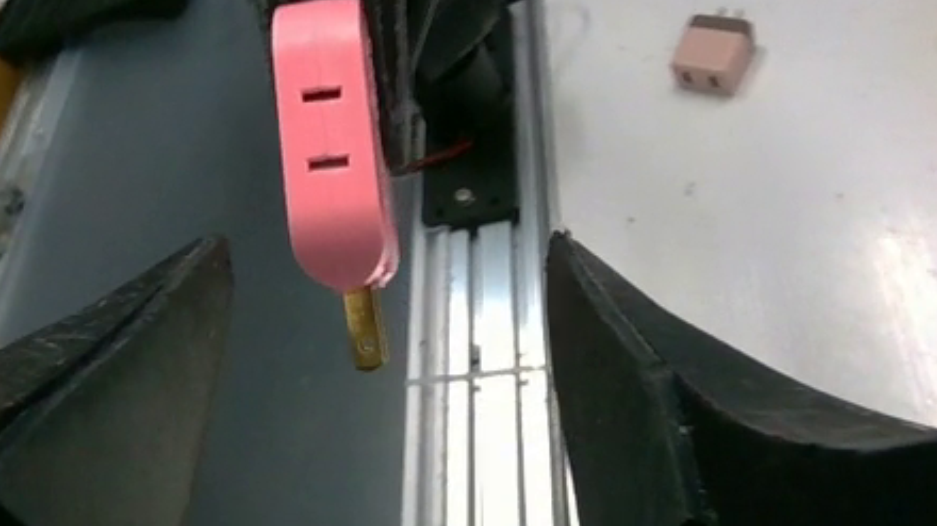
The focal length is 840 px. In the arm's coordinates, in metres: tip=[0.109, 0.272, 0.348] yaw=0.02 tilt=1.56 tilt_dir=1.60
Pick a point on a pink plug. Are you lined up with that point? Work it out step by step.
Pink plug: pixel (343, 237)
Going straight down, the gripper lands at: (384, 252)
Offset right in the picture ≈ -0.006 m
Offset up in the picture ≈ 0.002 m
Picture right, in the arm's axes = (cos(yaw), sin(yaw)) = (cos(0.02), sin(0.02)) = (1.000, 0.020)
Picture up, in the arm's axes = (-sin(yaw), cos(yaw)) = (-0.020, 1.000)
Move = offset right × picture right + offset up × picture up = -0.006 × (1.000, 0.020) + 0.002 × (-0.020, 1.000) = (-0.006, 0.002) m
Target = tip + move = (0.109, 0.272) + (-0.006, 0.002) = (0.103, 0.274) m
Distance to move = √((-0.006)² + 0.002²) = 0.006 m
Lined up (within 0.02 m)? 0.006 < 0.02, so yes
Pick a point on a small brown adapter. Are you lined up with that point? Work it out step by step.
Small brown adapter: pixel (712, 56)
Going straight down, the gripper lands at: (384, 252)
Offset right in the picture ≈ 0.072 m
Offset up in the picture ≈ 0.311 m
Picture right, in the arm's axes = (cos(yaw), sin(yaw)) = (cos(0.02), sin(0.02)) = (1.000, 0.020)
Picture up, in the arm's axes = (-sin(yaw), cos(yaw)) = (-0.020, 1.000)
Move = offset right × picture right + offset up × picture up = 0.072 × (1.000, 0.020) + 0.311 × (-0.020, 1.000) = (0.066, 0.312) m
Target = tip + move = (0.109, 0.272) + (0.066, 0.312) = (0.175, 0.584) m
Distance to move = √(0.066² + 0.312²) = 0.319 m
Lined up (within 0.02 m)? 0.319 ≥ 0.02, so no
